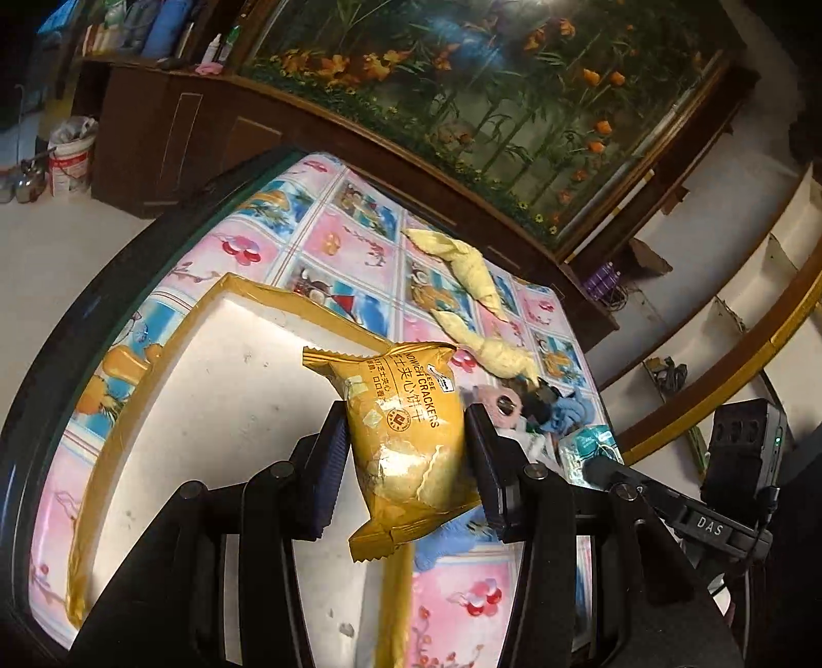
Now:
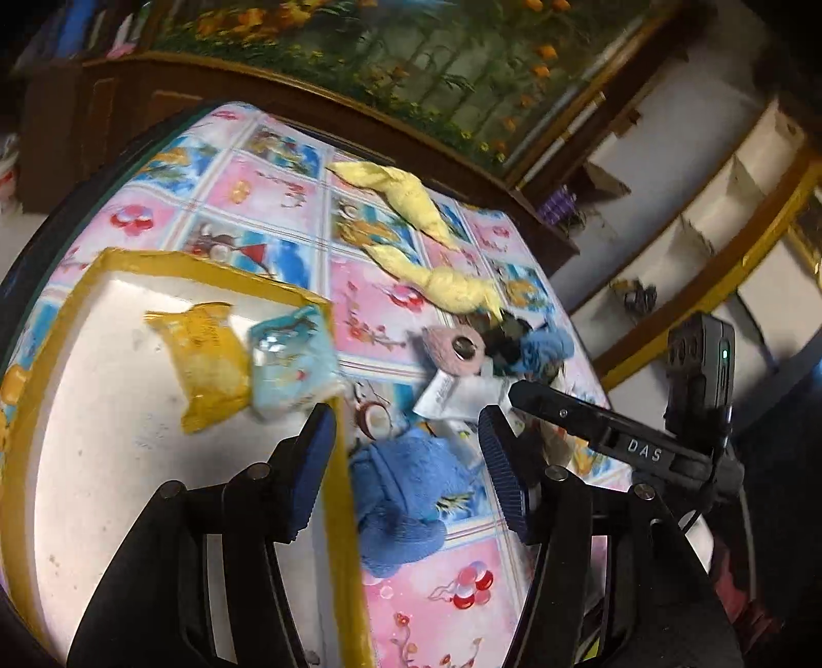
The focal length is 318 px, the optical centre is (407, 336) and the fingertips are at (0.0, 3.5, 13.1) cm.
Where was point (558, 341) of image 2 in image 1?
[582, 409]
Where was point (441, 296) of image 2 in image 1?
[491, 362]
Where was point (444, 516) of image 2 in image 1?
[471, 536]
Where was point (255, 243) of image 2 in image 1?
[345, 293]
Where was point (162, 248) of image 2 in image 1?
[269, 283]
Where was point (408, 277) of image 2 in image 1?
[465, 342]
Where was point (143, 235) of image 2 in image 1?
[252, 267]
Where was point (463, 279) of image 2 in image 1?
[509, 349]
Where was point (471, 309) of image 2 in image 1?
[513, 375]
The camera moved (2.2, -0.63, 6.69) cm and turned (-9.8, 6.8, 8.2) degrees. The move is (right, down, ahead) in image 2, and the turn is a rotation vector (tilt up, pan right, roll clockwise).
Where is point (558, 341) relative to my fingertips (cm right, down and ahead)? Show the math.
Match in image 1: (582, 409)
Lens distortion: too large to triangulate
Estimated depth ≈ 29.1 cm
Right of the camera ≈ 15.0 cm
Down from the camera ≈ 0.5 cm
From the fingertips = (right, down, depth) - fingertips = (15.0, 0.5, 29.1) - (0.0, 3.5, 13.1) = (15.0, -3.0, 16.0) cm
Between the fingers? no
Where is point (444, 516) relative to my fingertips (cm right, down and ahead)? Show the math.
Match in image 1: (471, 536)
Lens distortion: too large to triangulate
Estimated depth ≈ 21.6 cm
Right of the camera ≈ 2.9 cm
Down from the camera ≈ 13.9 cm
From the fingertips = (right, down, depth) - fingertips = (2.9, 13.9, 21.6) - (0.0, 3.5, 13.1) = (2.9, 10.4, 8.5) cm
Between the fingers? no
